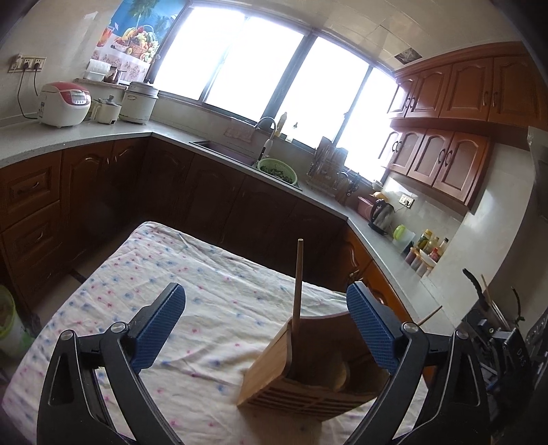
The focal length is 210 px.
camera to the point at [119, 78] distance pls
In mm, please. Around 1078 mm.
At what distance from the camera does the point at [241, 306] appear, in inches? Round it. Around 15 in.
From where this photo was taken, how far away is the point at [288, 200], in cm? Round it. Around 131 cm.
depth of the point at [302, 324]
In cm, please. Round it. Around 21 cm.
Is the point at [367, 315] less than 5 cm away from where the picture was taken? No.
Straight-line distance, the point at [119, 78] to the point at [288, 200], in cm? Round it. Around 167 cm.
